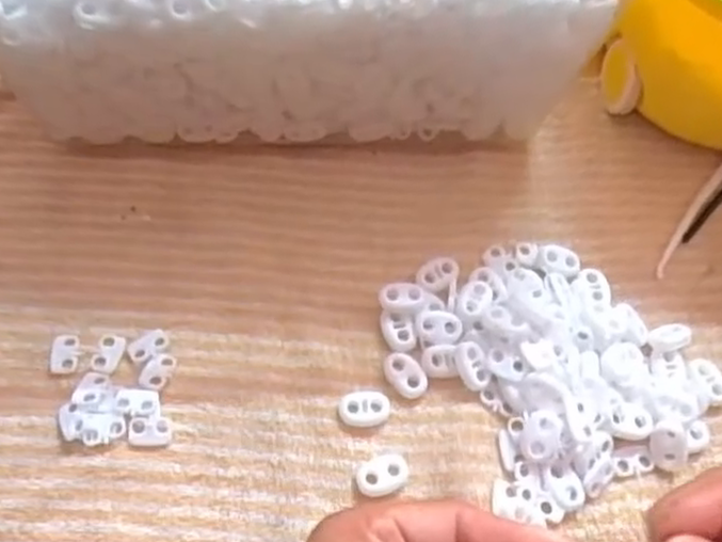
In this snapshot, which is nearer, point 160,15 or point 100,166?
point 160,15

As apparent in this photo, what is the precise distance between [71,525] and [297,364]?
0.115m

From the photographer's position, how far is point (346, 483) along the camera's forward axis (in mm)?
327

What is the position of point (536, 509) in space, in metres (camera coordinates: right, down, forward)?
(0.074, 0.100, 0.322)

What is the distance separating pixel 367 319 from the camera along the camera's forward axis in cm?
36.2

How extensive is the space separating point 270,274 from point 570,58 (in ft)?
0.557

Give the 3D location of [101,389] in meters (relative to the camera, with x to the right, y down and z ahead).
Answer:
(-0.114, 0.052, 0.333)

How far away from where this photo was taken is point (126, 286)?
0.361 meters

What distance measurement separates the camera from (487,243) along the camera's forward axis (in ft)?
1.264

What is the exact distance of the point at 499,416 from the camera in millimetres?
343

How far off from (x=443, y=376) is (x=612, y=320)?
8.2 centimetres

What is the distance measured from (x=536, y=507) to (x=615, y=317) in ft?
0.309

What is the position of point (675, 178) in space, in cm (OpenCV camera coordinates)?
(16.9, -5.0, 41.4)

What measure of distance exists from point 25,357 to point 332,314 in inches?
5.59

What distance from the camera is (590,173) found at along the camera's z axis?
415 millimetres

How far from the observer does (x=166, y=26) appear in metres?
0.309

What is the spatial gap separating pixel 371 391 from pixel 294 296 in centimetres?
6.0

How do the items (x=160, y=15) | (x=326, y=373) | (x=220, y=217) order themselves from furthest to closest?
1. (x=220, y=217)
2. (x=326, y=373)
3. (x=160, y=15)

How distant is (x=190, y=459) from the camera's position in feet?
1.069

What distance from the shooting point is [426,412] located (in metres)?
0.344

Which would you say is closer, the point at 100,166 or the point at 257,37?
the point at 257,37

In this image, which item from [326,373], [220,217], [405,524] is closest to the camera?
[405,524]

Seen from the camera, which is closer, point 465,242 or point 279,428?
point 279,428
